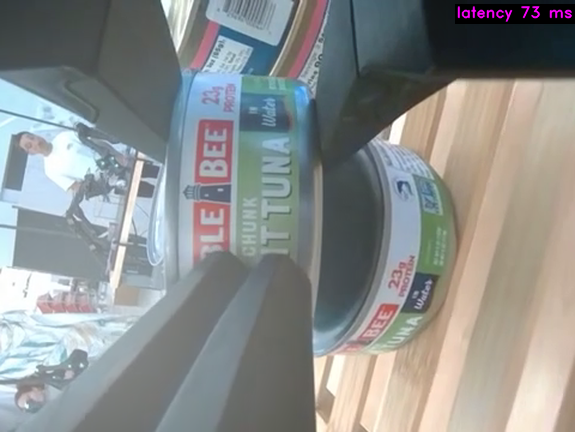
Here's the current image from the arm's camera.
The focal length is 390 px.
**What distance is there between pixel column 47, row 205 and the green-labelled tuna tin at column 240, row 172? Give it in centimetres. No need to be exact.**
Around 402 centimeters

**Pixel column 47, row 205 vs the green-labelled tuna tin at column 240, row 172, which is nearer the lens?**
The green-labelled tuna tin at column 240, row 172

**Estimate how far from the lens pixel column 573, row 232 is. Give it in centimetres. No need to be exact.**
Around 10 centimeters

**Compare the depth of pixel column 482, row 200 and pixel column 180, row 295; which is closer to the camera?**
Pixel column 180, row 295

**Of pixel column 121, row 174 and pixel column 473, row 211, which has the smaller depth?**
Pixel column 473, row 211

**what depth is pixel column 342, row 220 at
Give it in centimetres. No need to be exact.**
Around 11 centimeters

